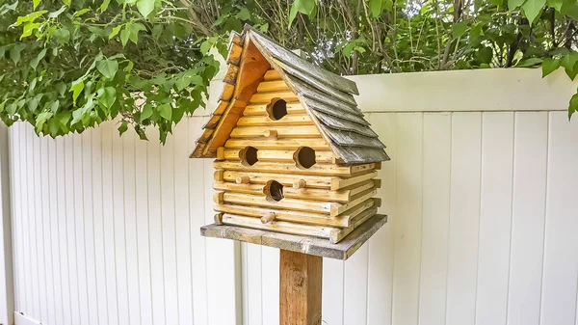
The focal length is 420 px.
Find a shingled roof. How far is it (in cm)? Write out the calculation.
Position in the image: (306, 89)
Edges: (225, 75), (383, 145)
Apparent span = sqrt((383 - 225)^2 + (145 - 75)^2) = 173 px
Physical span: about 36.3 cm
Distance = focal length * physical span / apparent span = 420 * 36.3 / 173 = 88.1 cm
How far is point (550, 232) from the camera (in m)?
1.05
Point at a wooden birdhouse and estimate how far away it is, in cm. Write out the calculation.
Position in the image: (289, 146)
Edges: (231, 36), (339, 240)
Apparent span = sqrt((339 - 231)^2 + (240 - 36)^2) = 231 px
Physical span: about 50.0 cm
Distance = focal length * physical span / apparent span = 420 * 50.0 / 231 = 90.9 cm
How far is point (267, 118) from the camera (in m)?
0.92
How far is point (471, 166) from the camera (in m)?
1.10
